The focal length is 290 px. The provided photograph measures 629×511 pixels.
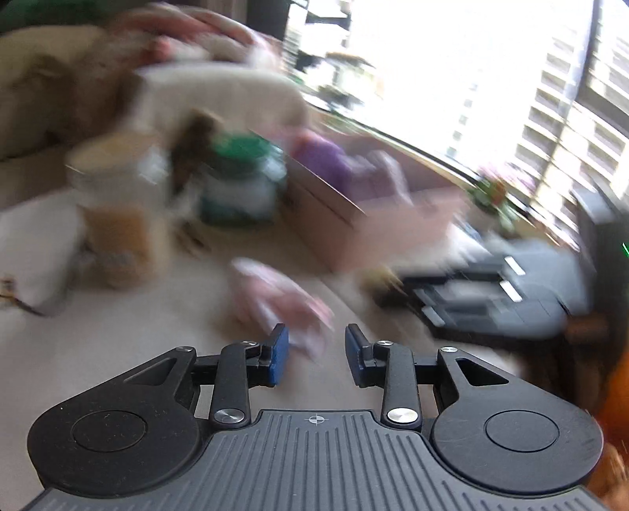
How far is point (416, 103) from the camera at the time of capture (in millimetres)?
2094

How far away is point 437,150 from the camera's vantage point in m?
2.090

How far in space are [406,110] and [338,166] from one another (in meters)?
2.330

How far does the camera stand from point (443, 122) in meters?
2.022

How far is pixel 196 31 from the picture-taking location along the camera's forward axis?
40.5cm

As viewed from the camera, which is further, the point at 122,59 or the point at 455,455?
the point at 122,59

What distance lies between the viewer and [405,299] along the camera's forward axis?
0.209 meters

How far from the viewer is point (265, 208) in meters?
0.255

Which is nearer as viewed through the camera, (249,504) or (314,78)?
(249,504)

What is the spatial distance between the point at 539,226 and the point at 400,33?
6.186 ft

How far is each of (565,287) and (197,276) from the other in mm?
262

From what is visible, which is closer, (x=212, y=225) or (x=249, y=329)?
(x=249, y=329)

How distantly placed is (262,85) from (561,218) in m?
2.150

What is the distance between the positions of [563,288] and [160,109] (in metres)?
0.436

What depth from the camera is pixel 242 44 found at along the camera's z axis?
0.448 metres

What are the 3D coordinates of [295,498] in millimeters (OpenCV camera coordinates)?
(-3, 41, 38)

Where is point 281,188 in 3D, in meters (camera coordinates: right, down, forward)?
(-0.033, -0.071, 0.289)

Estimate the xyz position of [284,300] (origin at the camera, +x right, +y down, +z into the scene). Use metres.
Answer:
(-0.016, 0.022, 0.159)

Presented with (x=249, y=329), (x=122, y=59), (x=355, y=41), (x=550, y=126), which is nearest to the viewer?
(x=249, y=329)

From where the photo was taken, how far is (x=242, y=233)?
26.0 centimetres

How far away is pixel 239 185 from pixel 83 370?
0.608 ft

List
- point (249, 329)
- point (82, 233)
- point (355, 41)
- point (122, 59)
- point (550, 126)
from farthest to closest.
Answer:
point (355, 41), point (550, 126), point (122, 59), point (82, 233), point (249, 329)

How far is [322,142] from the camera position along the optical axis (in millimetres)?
278
